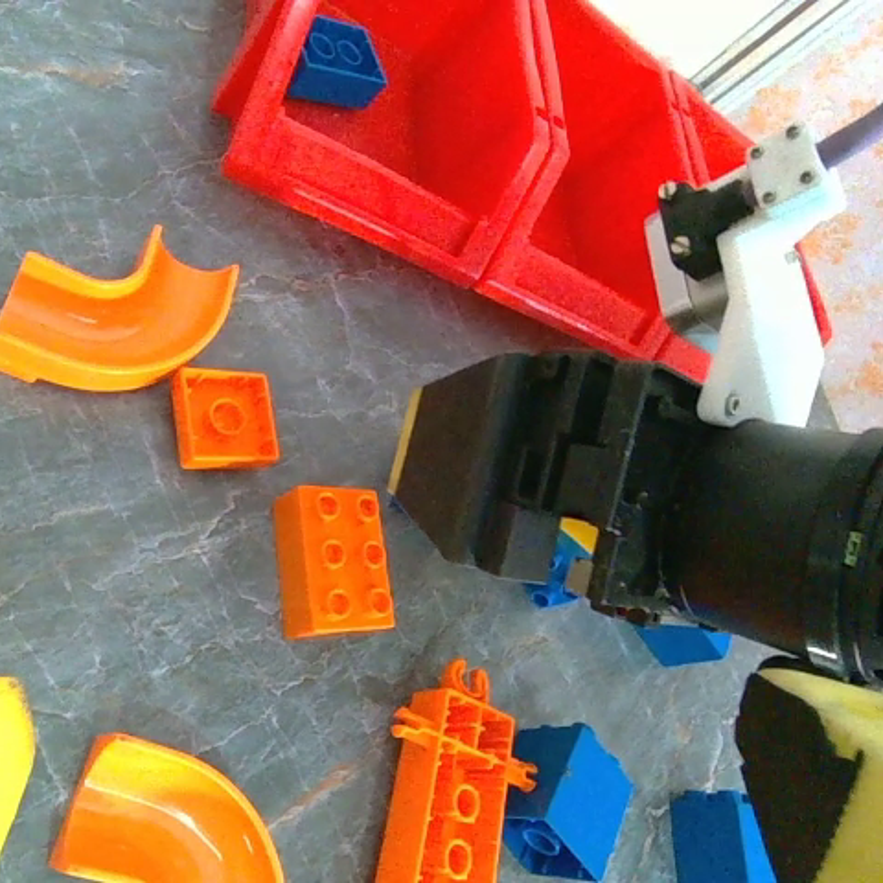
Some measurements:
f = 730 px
To decrease the gap between the curved arch and the six-stud brick at column 332, row 558 by moving only the curved arch, do I sweep it right or left in the image?
=> Right
Suppose the six-stud brick at column 332, row 558 was accidentally set down in the curved arch's spot. To return it, should it go left or right in this view?
=> Right
If the picture were flipped upside down, would the curved arch be above the six-stud brick at column 332, row 558?
=> No
With a dark bar growing down from the image's top, would the square brick at column 225, row 418 stay uncovered longer than the six-stud brick at column 332, row 558?
=> No
